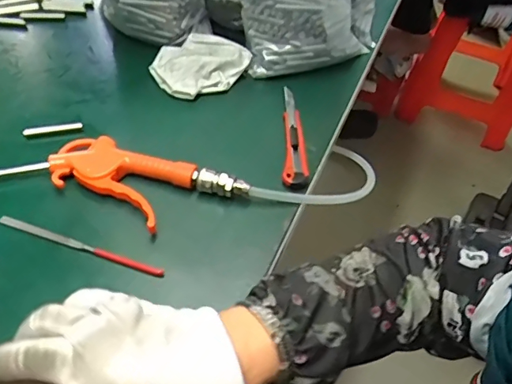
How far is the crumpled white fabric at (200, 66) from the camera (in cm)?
56.9
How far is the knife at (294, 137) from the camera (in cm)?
50.7
